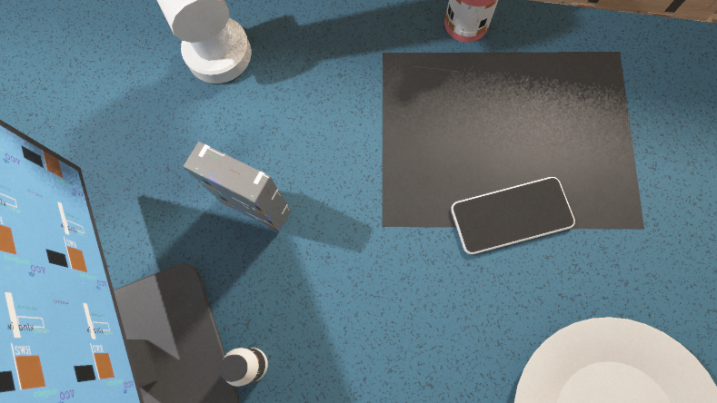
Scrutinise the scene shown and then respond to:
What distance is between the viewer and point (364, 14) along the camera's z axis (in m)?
0.82

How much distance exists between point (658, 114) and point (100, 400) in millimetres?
811

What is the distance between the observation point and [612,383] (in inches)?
26.26

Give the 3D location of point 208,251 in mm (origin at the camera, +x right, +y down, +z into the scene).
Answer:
(-213, 71, 730)

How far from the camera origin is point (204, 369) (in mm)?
678

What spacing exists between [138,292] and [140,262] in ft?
0.15

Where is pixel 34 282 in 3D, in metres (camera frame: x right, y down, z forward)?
(-0.299, 0.075, 0.471)

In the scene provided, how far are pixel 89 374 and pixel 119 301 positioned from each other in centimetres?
21.4

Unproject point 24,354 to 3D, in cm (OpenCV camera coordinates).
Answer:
(-27.4, 12.6, 42.1)

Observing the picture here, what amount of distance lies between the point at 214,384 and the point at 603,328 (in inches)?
20.10

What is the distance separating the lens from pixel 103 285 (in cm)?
60.3

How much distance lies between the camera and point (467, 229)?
72.0 cm

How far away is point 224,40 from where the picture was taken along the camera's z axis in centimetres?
74.6

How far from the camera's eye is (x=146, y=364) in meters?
0.66

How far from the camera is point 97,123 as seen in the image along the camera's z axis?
2.582ft

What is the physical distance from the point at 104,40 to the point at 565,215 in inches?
29.92

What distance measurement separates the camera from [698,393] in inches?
25.70

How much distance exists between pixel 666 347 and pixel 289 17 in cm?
71.7
